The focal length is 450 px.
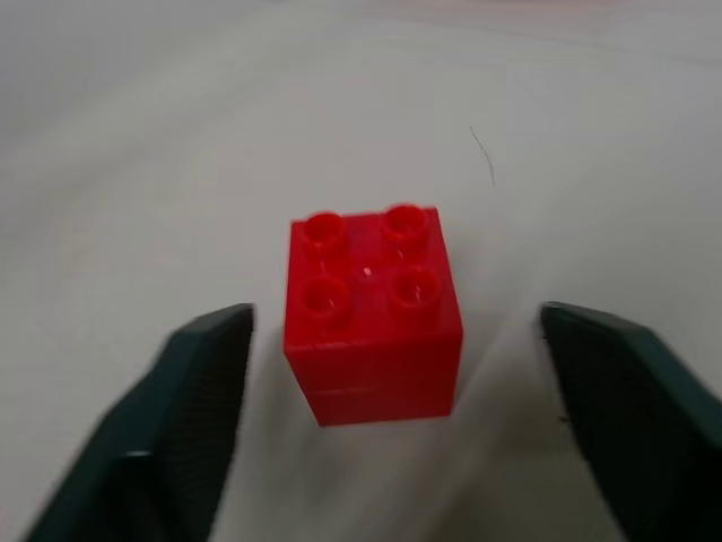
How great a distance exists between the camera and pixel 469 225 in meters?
0.12

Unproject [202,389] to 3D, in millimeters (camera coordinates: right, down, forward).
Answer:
(-25, 19, 70)

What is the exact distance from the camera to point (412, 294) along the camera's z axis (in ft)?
0.26

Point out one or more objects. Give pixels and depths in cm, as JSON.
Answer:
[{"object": "red cube", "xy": [373, 317], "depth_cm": 7.5}]

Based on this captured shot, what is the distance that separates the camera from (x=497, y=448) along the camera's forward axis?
8.8 cm

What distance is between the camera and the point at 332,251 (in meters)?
0.08

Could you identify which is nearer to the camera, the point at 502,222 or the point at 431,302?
the point at 431,302

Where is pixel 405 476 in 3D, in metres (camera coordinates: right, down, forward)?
(0.009, 0.041, 0.088)

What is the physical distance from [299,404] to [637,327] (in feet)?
0.22

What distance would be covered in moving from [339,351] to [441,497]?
37mm

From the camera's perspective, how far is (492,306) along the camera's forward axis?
106 mm

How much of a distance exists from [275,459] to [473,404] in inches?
1.69

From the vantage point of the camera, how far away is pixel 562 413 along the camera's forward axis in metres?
0.09

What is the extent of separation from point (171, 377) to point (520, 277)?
82 mm

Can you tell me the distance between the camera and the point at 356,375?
3.08 inches

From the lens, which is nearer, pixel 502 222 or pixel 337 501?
pixel 337 501

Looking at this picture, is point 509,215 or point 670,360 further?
point 509,215

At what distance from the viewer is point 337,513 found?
8.5 cm
